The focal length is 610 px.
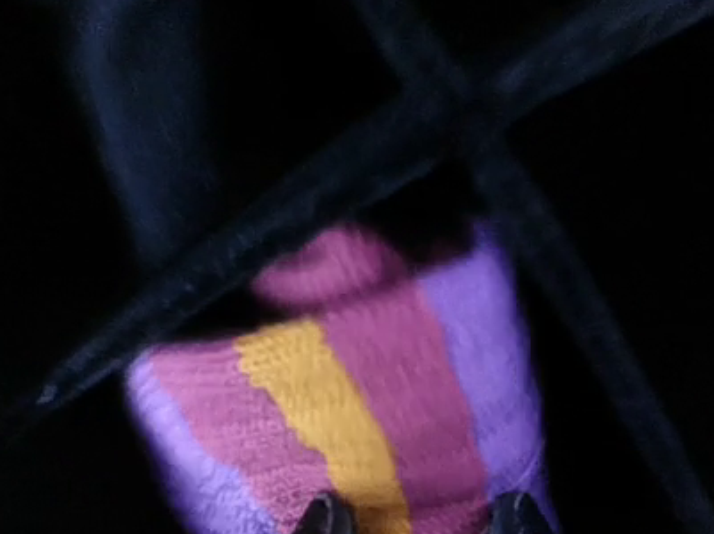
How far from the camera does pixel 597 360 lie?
65 millimetres

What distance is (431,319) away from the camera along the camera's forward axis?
6.8 centimetres

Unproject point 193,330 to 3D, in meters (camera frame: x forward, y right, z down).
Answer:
(0.073, -0.020, 0.008)

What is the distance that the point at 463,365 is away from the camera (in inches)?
2.75

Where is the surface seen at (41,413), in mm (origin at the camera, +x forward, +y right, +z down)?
(75, -44, 19)

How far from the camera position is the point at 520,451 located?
0.074 meters

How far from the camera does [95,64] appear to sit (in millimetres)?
79

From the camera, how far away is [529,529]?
2.52 inches

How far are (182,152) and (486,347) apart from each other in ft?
0.155

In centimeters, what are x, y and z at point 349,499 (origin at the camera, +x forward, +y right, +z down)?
(7.5, -0.1, 3.0)

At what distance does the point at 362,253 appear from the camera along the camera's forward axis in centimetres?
6.7

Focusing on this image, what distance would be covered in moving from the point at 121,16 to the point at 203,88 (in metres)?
0.016

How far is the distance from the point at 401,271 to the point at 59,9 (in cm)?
6.5

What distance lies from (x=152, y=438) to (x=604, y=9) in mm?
77

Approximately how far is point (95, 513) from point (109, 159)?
0.050 metres

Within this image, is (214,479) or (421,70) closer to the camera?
(421,70)

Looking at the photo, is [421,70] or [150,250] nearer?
[421,70]

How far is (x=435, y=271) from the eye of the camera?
0.221 feet

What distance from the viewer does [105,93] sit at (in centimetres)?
7.9

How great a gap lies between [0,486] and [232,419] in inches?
1.33
